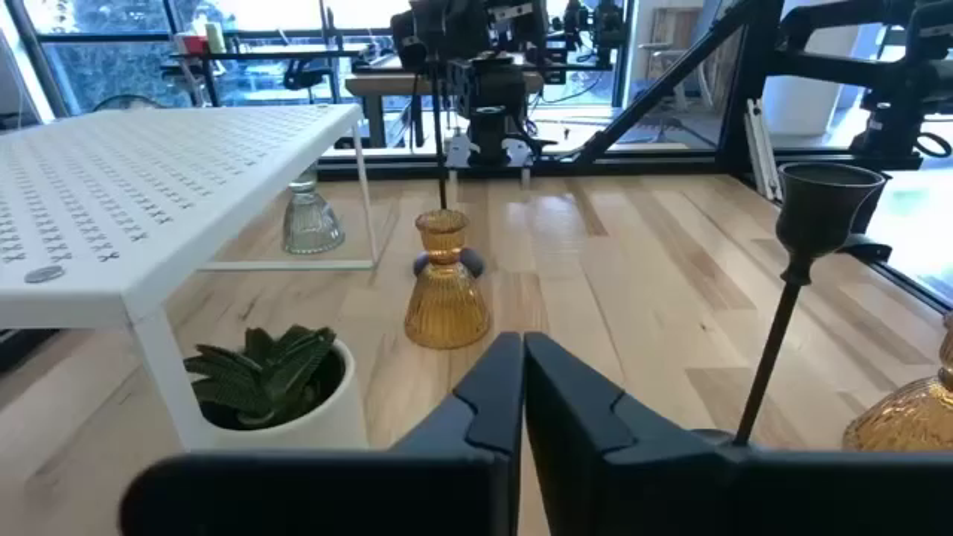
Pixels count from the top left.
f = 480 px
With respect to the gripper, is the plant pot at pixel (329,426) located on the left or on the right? left
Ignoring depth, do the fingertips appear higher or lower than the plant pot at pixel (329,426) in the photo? higher
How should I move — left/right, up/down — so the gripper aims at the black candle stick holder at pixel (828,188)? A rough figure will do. right 117 millimetres and up 25 millimetres
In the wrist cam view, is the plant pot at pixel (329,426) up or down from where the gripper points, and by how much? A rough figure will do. down 86 millimetres
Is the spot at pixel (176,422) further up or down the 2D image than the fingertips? down
